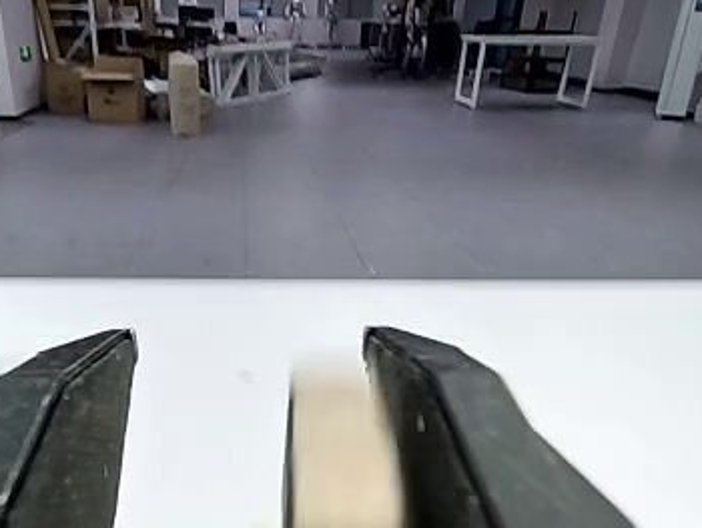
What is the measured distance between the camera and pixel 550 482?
0.06m

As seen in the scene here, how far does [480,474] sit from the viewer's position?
6.2 cm

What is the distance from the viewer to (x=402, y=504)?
0.07 meters

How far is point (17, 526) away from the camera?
53mm

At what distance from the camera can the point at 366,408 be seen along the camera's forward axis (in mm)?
82
